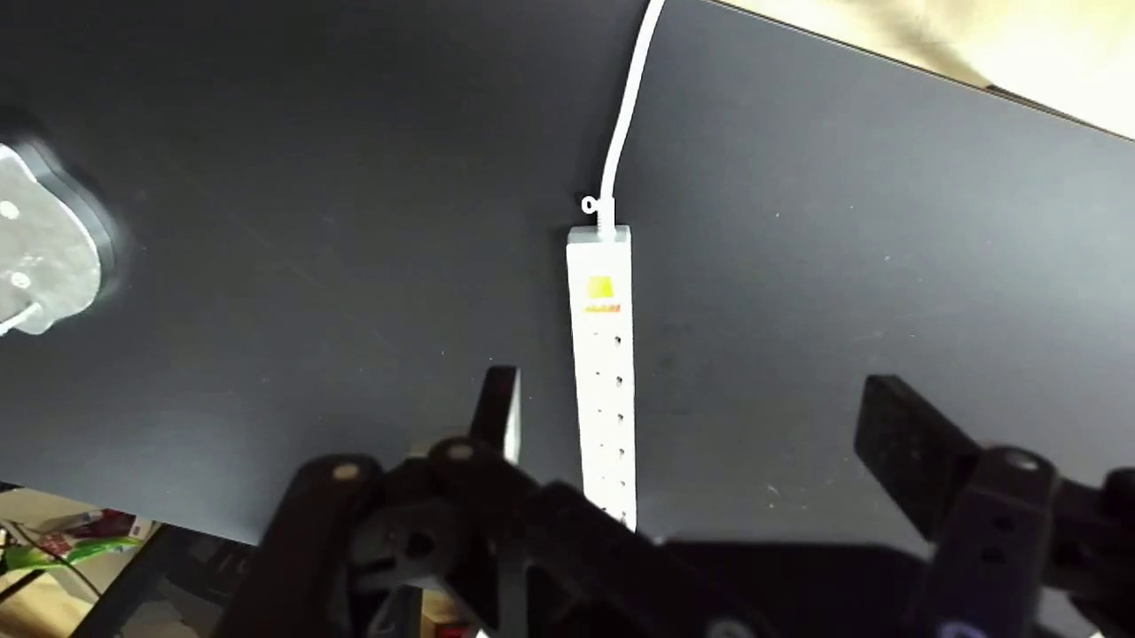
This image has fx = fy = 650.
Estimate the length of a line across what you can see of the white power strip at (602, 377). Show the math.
Physical size ≈ 5.1 cm
Opposite edges: (576, 378), (633, 377)
Size in the image = sqrt((633 - 576)^2 + (378 - 377)^2) = 57 px
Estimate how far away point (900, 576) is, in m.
0.09
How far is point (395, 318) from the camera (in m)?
0.60
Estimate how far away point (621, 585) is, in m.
0.08
